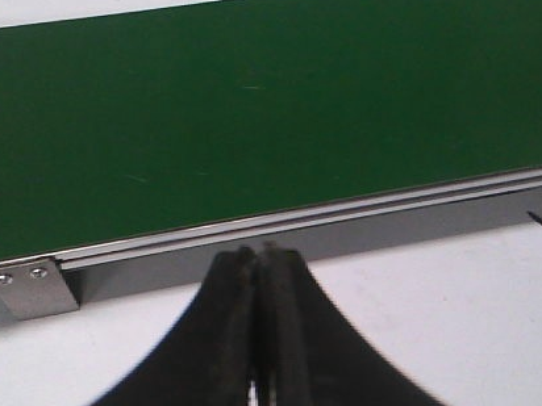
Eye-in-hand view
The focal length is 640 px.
### From the camera, how far is the surface at (x=48, y=355)?
A. 354 mm B. 182 mm
A. 354 mm

### From the camera, how far is the surface at (x=451, y=51)?
A. 377 mm B. 532 mm C. 267 mm D. 752 mm
A. 377 mm

### From the camera, how far is the surface at (x=17, y=1)?
A. 473 mm B. 310 mm
A. 473 mm

### From the camera, how far is the surface at (x=296, y=71)?
A. 525 mm B. 365 mm
B. 365 mm

### From the camera, how far is the surface at (x=454, y=9)?
A. 393 mm B. 839 mm
A. 393 mm

### From the camera, how far is the surface at (x=137, y=298)?
A. 206 mm B. 371 mm C. 115 mm D. 669 mm
B. 371 mm

### depth from camera for the surface at (x=54, y=137)
A. 337 mm B. 168 mm C. 676 mm D. 84 mm
A. 337 mm

